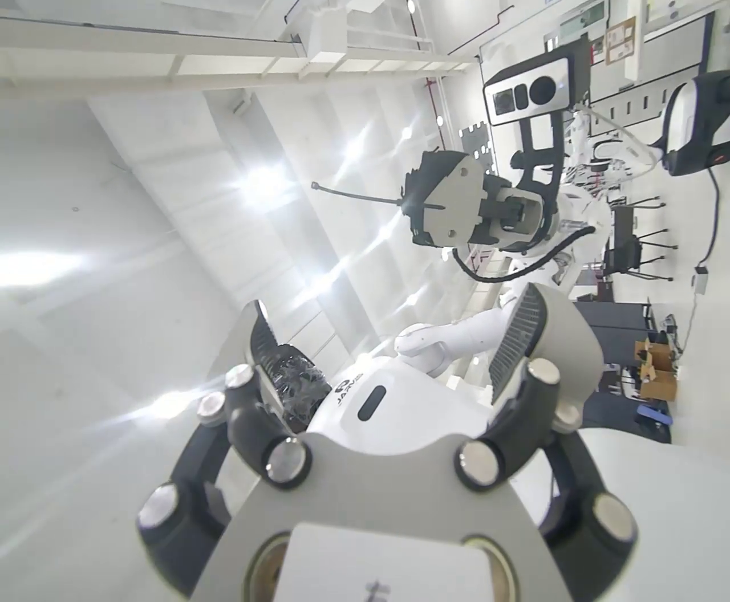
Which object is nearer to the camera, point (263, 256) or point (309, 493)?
point (309, 493)

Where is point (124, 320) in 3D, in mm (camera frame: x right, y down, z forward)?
(-2440, 360, 2366)

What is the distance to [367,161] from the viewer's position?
5048 mm

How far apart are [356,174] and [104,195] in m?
3.413

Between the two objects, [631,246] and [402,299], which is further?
[402,299]

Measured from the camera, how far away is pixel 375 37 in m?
4.671

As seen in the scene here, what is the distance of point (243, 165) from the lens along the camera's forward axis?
3337mm

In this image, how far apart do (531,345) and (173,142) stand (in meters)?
3.592

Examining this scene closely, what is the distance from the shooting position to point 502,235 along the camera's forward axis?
239mm

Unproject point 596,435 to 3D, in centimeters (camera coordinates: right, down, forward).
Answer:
(27.1, 19.9, 32.9)

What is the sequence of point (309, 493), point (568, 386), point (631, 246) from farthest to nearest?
point (631, 246)
point (568, 386)
point (309, 493)

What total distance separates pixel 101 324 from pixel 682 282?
539.5 centimetres

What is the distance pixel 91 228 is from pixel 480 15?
288.39 inches

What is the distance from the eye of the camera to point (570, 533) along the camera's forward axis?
0.062 metres

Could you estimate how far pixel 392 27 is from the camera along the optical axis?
5116mm

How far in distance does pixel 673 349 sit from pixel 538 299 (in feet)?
11.404

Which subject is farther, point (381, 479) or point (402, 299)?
point (402, 299)

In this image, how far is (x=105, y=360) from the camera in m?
2.249

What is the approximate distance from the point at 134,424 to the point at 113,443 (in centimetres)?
17.8

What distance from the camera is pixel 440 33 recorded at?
5.726m

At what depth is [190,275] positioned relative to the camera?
2846 mm

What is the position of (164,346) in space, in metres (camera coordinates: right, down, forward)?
(-2.260, 0.666, 2.583)

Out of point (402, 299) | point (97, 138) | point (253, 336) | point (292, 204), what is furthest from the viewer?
point (402, 299)
